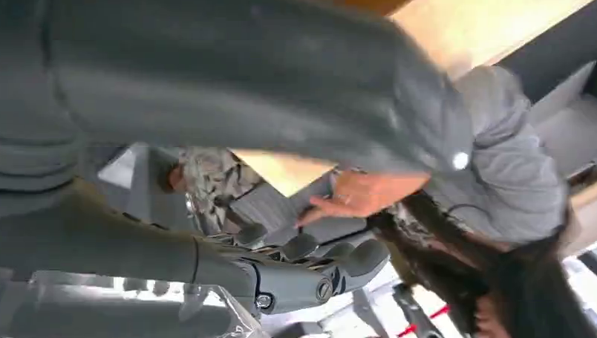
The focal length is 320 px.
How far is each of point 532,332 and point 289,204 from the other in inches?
23.23

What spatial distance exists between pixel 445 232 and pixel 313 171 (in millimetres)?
318

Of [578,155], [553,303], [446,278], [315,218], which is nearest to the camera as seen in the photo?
[553,303]

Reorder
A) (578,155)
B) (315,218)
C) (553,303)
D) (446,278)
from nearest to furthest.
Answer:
(553,303) → (446,278) → (315,218) → (578,155)

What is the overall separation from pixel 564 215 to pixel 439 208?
0.664 ft

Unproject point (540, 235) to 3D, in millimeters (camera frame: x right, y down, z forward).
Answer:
(429, 119, 571)

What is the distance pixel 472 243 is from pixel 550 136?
2.691m

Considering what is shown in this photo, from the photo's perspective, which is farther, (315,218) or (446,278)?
(315,218)

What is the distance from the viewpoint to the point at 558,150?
2.620 metres

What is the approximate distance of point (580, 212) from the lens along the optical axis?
222.9 cm

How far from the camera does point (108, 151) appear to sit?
1279 mm

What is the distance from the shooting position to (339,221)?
1107 mm

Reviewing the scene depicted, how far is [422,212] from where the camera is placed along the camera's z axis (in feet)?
2.302

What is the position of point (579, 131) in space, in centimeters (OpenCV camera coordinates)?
(224.7, -30.2, 259.2)

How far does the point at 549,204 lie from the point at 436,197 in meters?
0.185

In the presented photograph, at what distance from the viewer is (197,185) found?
37.17 inches

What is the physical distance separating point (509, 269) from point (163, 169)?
3.807 feet

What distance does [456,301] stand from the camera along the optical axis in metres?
0.715

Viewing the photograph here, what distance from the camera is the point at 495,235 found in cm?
60.1

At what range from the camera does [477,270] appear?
0.676 m

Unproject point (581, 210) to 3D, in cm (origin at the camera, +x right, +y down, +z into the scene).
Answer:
(195.4, 28.8, 222.9)

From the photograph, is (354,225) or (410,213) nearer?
(410,213)
